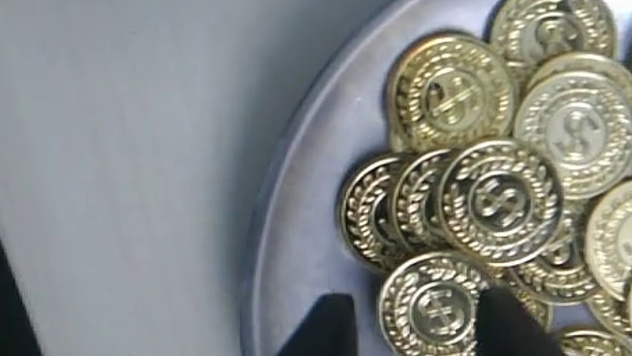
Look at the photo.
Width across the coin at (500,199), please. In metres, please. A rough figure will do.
0.03

